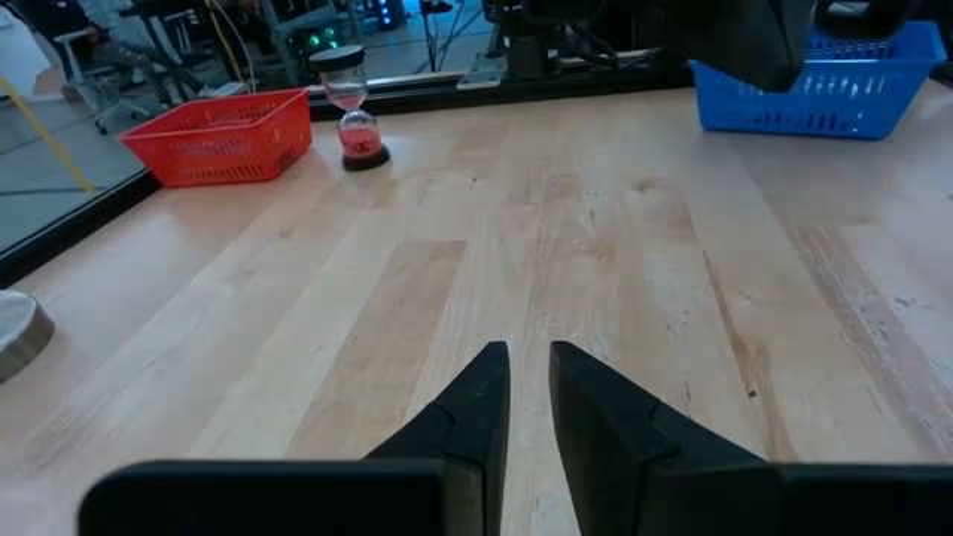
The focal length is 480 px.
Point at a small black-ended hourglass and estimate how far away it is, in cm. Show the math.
Pixel: (335, 61)
Opposite edges: (334, 47), (364, 169)
Size in the image = √((364 - 334)² + (169 - 47)²) = 126 px
Actual size ≈ 10.3 cm
Distance from the camera = focal length · actual size / size in the image = 480 · 10.3 / 126 = 39.2 cm
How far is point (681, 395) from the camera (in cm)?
19.5
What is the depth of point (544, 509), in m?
0.165
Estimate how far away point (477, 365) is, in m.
0.090
